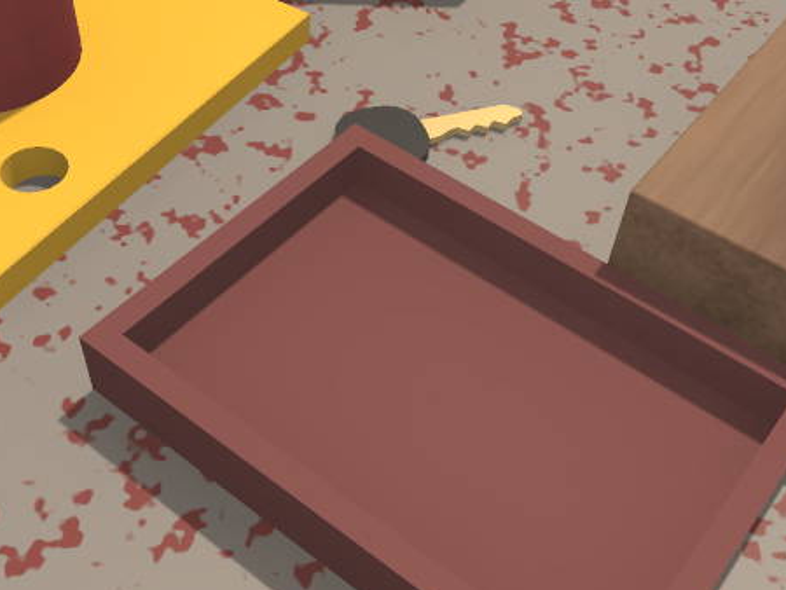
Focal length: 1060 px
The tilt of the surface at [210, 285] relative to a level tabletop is 90 degrees.
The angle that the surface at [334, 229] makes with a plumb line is 90 degrees.
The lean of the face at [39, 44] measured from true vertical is 0 degrees.
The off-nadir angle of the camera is 41 degrees.
